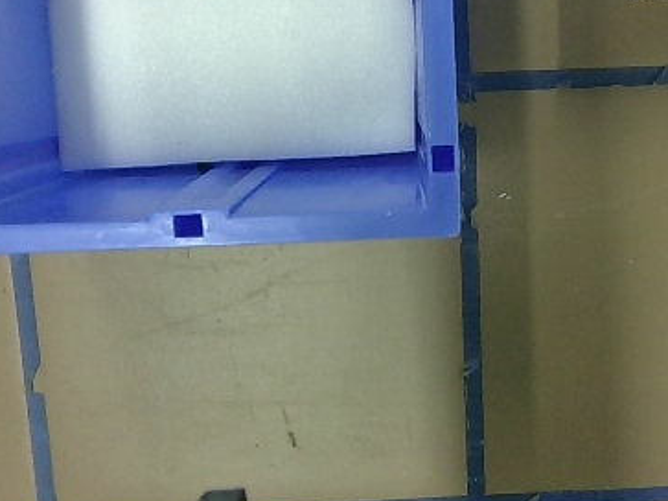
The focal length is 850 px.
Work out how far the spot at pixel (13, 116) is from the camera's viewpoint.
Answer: ~38.6 centimeters.
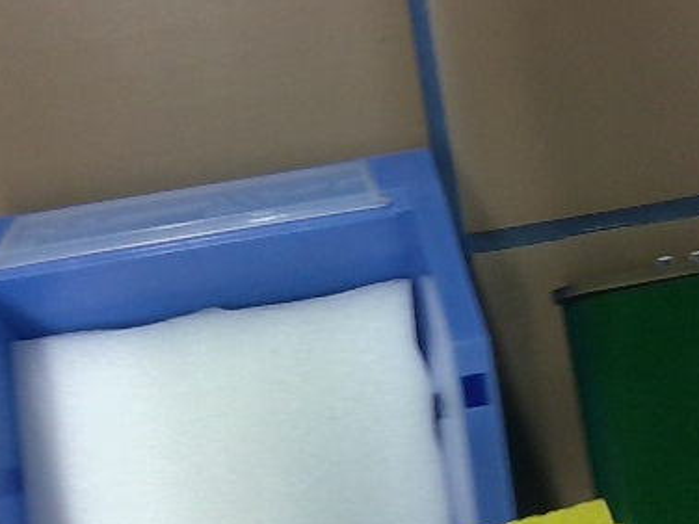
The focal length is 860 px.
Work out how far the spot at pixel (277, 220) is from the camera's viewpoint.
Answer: ~34.4 centimeters.
